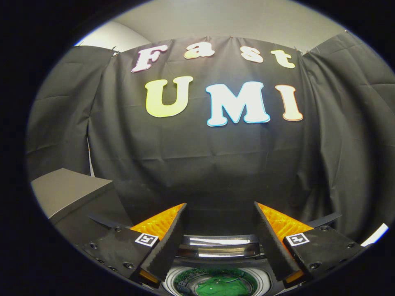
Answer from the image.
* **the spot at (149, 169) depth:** 73.7 cm
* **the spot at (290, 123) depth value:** 62.2 cm
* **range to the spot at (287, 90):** 61.6 cm
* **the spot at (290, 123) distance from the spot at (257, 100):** 24.3 cm
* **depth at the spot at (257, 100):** 64.9 cm
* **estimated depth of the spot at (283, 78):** 63.5 cm
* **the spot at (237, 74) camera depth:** 68.0 cm
